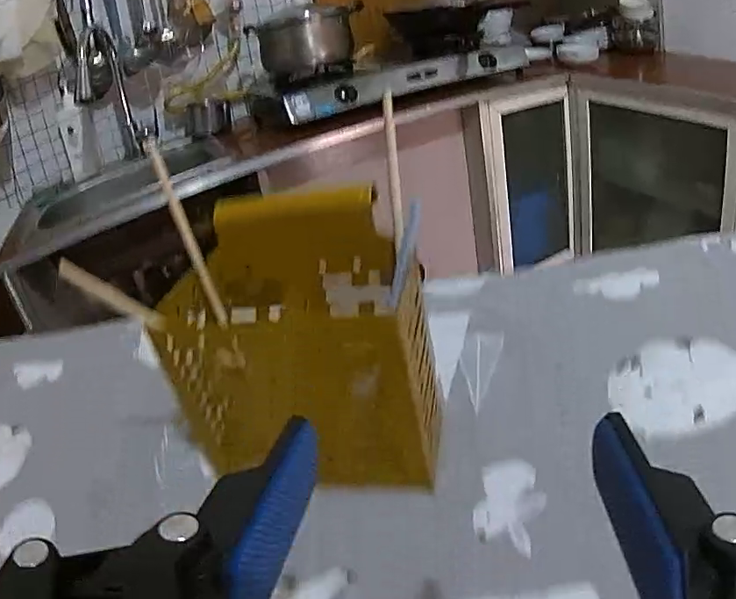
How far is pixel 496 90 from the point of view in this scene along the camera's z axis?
4.184 feet

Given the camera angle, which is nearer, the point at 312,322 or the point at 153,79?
the point at 312,322

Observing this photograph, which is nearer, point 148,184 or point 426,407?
point 426,407

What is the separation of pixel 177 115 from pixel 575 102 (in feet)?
3.730

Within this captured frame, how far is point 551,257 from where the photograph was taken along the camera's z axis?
161.5 cm

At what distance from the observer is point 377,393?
28.3 centimetres

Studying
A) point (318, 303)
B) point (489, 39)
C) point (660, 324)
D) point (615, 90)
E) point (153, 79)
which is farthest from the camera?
point (489, 39)

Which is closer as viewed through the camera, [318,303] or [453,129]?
[318,303]

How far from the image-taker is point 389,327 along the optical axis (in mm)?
260

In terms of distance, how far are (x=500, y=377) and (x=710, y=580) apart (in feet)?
1.066

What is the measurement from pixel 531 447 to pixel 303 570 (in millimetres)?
159

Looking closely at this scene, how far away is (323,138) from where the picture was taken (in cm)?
111.1

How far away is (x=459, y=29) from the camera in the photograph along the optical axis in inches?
52.48

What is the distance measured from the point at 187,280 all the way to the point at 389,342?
14.9 cm

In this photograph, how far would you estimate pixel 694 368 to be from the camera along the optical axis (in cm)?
33.7

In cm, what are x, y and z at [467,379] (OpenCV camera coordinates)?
(7.2, 5.9, 38.8)

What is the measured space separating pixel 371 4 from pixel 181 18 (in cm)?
62.2

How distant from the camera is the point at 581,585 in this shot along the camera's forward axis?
0.234 m

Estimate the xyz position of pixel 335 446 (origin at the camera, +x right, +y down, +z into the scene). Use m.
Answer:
(-0.021, 0.086, 0.311)

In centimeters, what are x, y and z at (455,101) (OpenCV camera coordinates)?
(20.2, -47.7, 123.0)

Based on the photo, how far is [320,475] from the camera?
0.328 m

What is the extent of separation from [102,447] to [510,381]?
331mm

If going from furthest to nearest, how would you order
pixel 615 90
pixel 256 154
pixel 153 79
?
1. pixel 153 79
2. pixel 615 90
3. pixel 256 154
